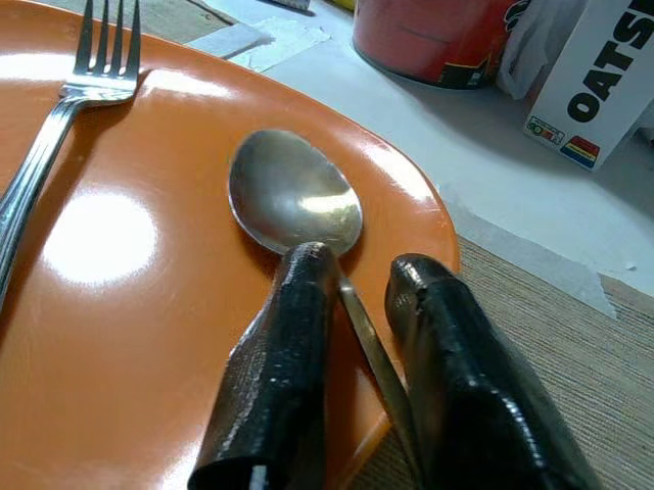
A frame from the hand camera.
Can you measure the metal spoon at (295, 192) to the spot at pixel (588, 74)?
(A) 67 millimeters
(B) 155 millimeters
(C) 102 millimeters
(B) 155 millimeters

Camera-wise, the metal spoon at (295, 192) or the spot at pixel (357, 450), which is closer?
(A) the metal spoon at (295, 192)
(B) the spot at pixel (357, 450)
(B) the spot at pixel (357, 450)

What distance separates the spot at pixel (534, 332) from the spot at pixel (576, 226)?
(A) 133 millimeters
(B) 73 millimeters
(B) 73 millimeters

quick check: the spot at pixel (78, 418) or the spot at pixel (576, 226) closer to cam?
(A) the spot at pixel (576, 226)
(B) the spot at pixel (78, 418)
(B) the spot at pixel (78, 418)

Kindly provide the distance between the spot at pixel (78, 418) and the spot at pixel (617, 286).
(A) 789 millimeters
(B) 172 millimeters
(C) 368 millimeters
(B) 172 millimeters

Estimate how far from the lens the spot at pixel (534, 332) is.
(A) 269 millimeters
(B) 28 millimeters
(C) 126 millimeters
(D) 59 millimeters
(C) 126 millimeters

